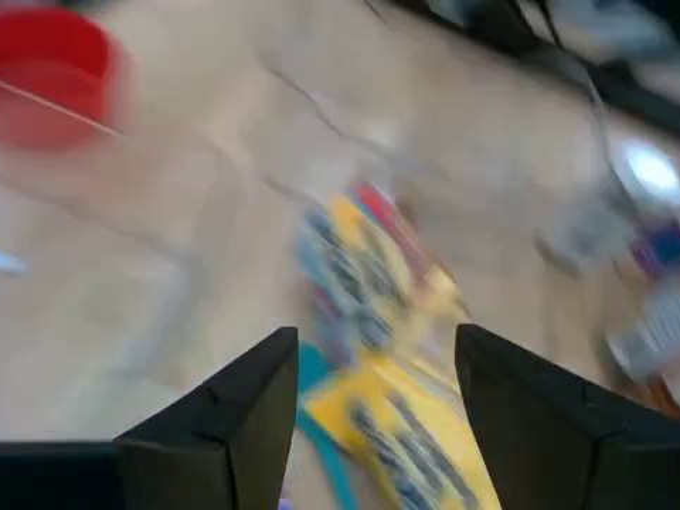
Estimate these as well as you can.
The estimated depth of the spot at 193,112 from the camera is 39.4 centimeters.
Straight-line distance, the spot at 643,116 to the spot at 210,405: 71.6 centimeters.
The distance separating the spot at 193,112 and the spot at 224,126 is roughly 2.9 centimeters.
As far as I can tell, the spot at 269,471 is 7.8 centimeters from the camera.
